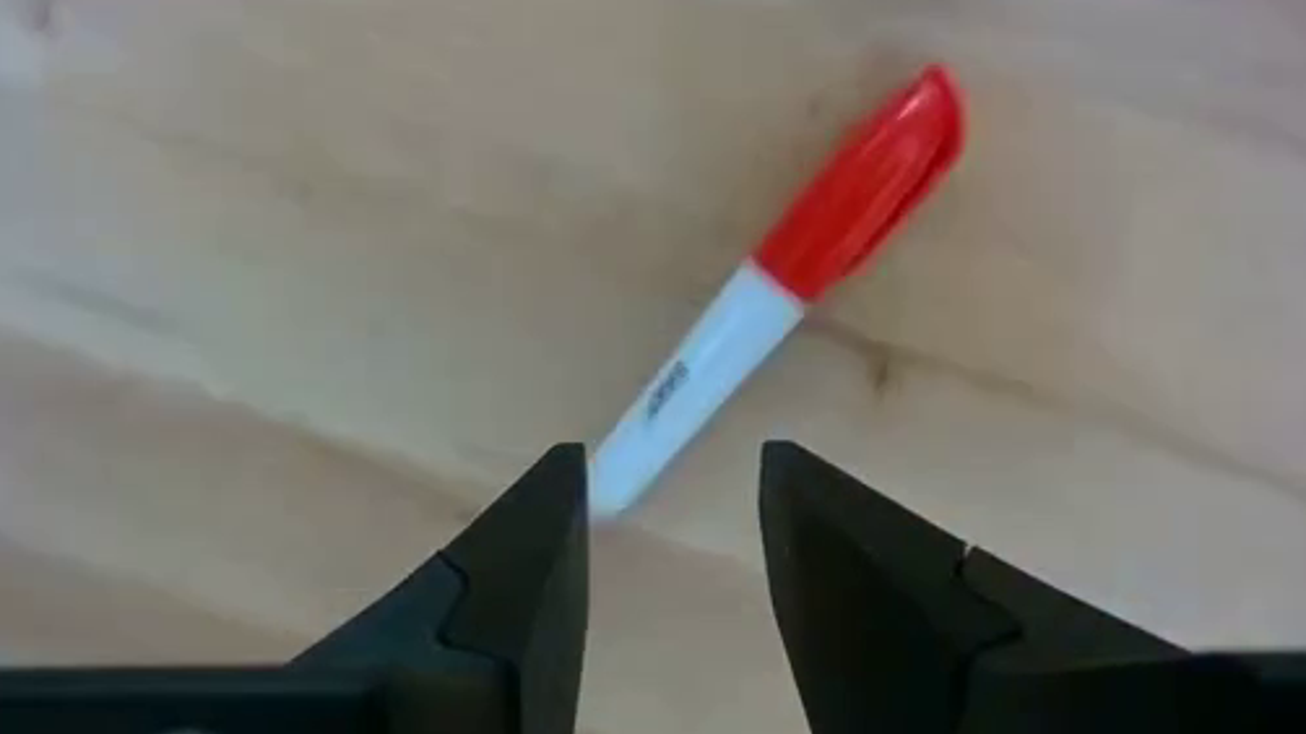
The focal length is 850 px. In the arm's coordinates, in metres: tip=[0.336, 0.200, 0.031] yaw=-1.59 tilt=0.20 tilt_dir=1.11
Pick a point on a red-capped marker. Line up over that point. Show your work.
Red-capped marker: at (784, 279)
Going straight down, the gripper lands at: (708, 420)
Gap right in the picture: about 0.011 m
Gap up in the picture: about 0.023 m
Picture right, in the arm's axes = (cos(yaw), sin(yaw)) = (cos(-1.59), sin(-1.59)) = (-0.019, -1.000)
Picture up, in the arm's axes = (-sin(yaw), cos(yaw)) = (1.000, -0.019)
Move = gap right * picture right + gap up * picture up = 0.011 * (-0.019, -1.000) + 0.023 * (1.000, -0.019) = (0.023, -0.011) m
Target = tip + move = (0.336, 0.200) + (0.023, -0.011) = (0.359, 0.189) m
Distance to move = sqrt(0.023^2 + (-0.011)^2) = 0.025 m
Lined up before the move (within 0.02 m)? 0.025 >= 0.02, so no
